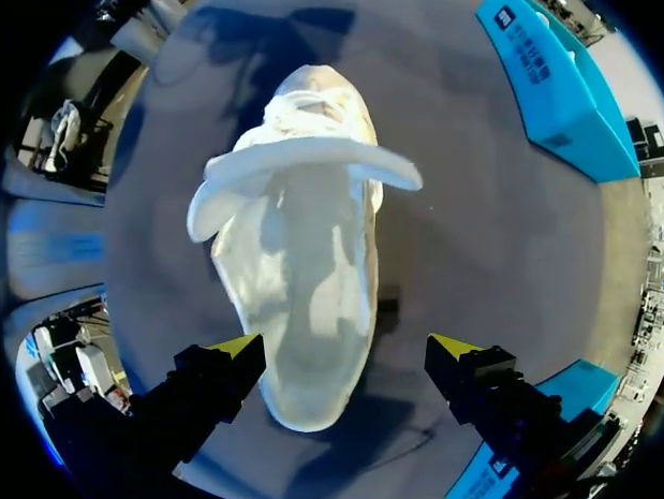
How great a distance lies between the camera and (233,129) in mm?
210

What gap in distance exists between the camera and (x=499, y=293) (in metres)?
0.215

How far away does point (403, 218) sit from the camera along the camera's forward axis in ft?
0.700

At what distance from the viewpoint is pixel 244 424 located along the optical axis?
8.69 inches

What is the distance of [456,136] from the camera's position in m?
0.210

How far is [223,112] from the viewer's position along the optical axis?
0.210 meters

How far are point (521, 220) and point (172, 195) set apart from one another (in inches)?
16.98

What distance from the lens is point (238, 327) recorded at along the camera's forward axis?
0.217m

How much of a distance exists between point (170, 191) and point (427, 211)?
292 mm

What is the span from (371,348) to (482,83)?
0.391 m

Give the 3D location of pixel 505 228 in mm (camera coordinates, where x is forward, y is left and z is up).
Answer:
(213, -208, 28)

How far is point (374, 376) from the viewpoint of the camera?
218 millimetres

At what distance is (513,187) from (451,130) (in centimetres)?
11.0

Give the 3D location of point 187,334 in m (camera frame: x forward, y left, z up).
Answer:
(0.217, 0.176, -0.099)

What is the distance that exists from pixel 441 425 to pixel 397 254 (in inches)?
10.32

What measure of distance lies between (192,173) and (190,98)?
0.402 ft

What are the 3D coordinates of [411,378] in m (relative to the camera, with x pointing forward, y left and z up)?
(0.218, -0.090, -0.149)

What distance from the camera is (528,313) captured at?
21.5cm
